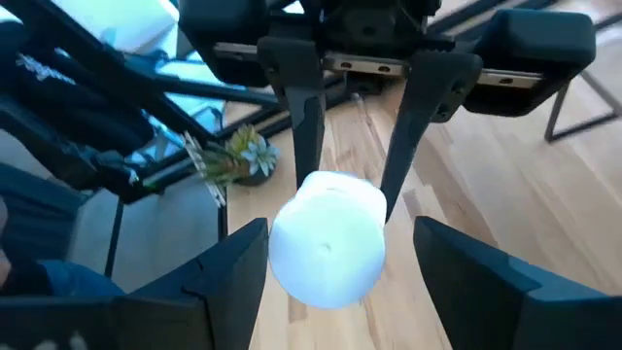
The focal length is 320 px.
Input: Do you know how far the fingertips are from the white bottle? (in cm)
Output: It measures 0.9cm.
